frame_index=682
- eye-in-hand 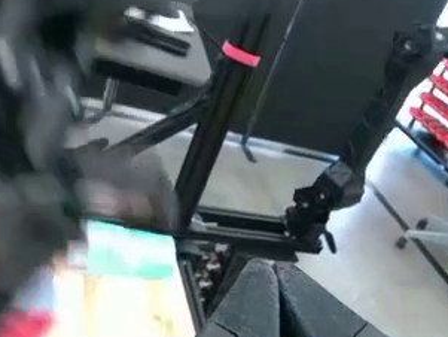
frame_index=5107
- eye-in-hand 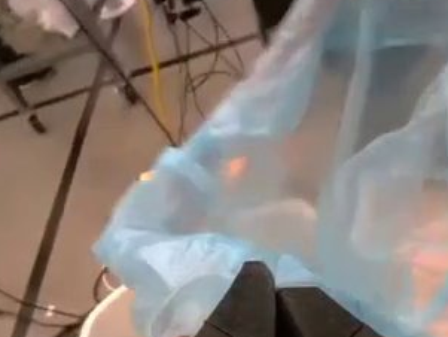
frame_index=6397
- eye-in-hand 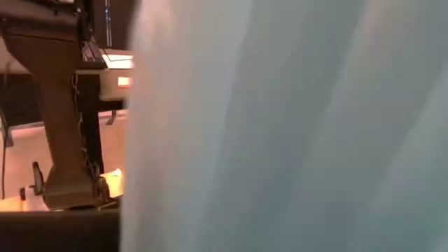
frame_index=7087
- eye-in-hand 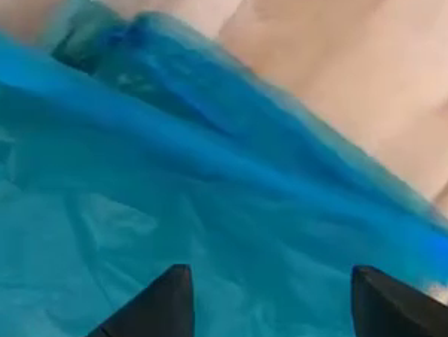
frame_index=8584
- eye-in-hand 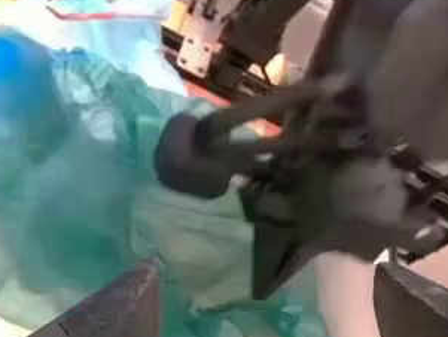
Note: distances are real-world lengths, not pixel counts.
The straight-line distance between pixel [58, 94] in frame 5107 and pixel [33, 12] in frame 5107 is 0.6 m.
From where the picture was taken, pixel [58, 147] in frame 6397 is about 0.3 m away.
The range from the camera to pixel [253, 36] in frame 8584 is 0.7 m.
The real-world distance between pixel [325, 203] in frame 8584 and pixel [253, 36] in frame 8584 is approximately 0.5 m.
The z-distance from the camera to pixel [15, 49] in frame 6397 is 0.2 m.
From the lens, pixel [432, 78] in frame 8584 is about 0.2 m away.
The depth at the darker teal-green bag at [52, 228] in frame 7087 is 0.2 m.
